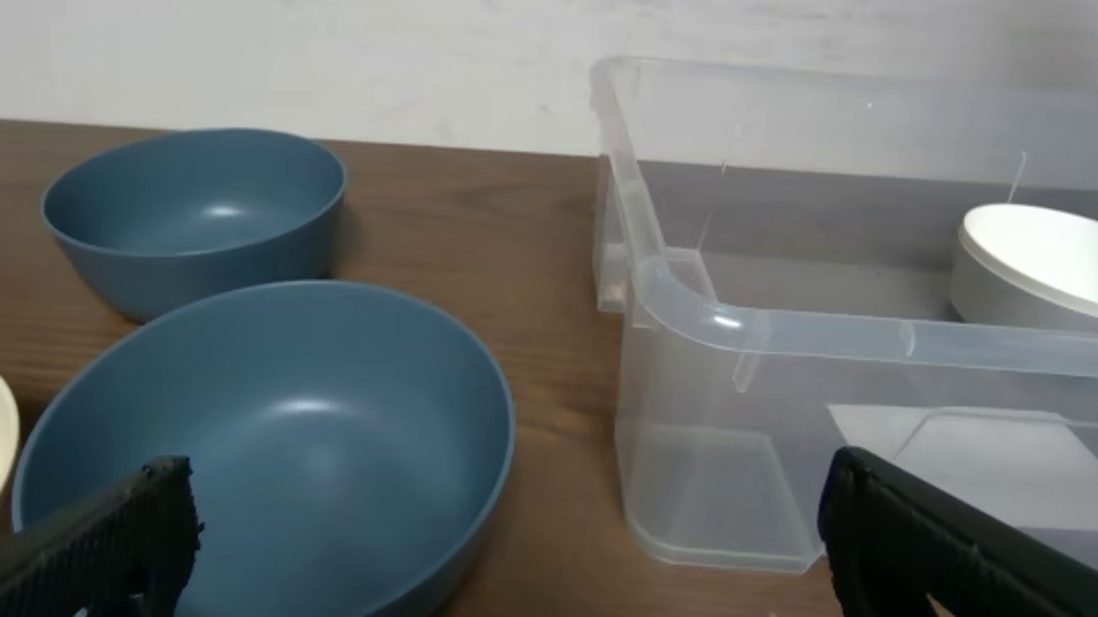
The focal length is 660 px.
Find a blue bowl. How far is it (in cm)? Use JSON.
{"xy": [193, 215], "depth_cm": 46.2}
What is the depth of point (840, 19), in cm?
54.0
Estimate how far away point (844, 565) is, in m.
0.093
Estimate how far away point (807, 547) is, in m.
0.256
